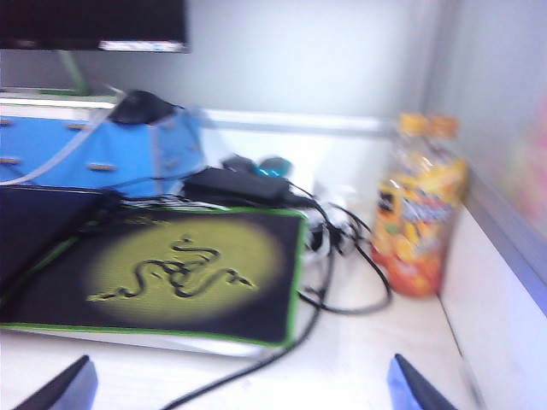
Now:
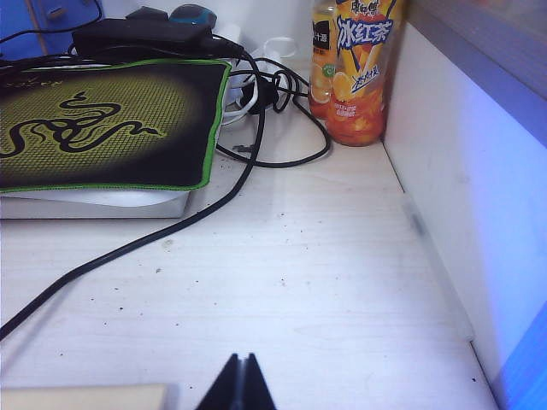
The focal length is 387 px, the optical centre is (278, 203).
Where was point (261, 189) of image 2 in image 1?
[328, 336]
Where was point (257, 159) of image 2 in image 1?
[324, 303]
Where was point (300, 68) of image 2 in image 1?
[361, 212]
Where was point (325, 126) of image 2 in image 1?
[385, 276]
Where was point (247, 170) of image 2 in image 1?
[315, 315]
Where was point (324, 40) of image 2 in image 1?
[388, 206]
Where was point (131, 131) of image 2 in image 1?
[228, 280]
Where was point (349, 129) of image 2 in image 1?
[410, 285]
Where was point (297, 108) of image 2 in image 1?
[359, 253]
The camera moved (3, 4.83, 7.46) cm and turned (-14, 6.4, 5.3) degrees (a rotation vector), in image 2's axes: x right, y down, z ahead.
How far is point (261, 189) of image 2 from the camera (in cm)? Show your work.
Same point in image 1: (328, 336)
Lens distortion: small
Corrected for the turn = (328, 336) rotated by (14, -6.4, -5.3) degrees = (290, 233)
Disparity in y = 233 − 189 = 44 px
Pixels from centre = 233 − 203 = 30 px
Depth = (focal length × move down − pixels from centre × move ahead) ÷ disparity = (387 × 4.83 − 30 × 7.46) ÷ 44 = (1869.21 − 223.8) ÷ 44 = 1645.41 ÷ 44 = 37.4 cm
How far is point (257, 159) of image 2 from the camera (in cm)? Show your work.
Same point in image 1: (324, 303)
Lens distortion: small
Corrected for the turn = (324, 303) rotated by (14, -6.4, -5.3) degrees = (284, 203)
Disparity in y = 203 − 159 = 44 px
Pixels from centre = 203 − 203 = 0 px
Depth = (focal length × move down − pixels from centre × move ahead) ÷ disparity = (387 × 4.83 − 0 × 7.46) ÷ 44 = (1869.21 − 0) ÷ 44 = 1869.21 ÷ 44 = 42.5 cm
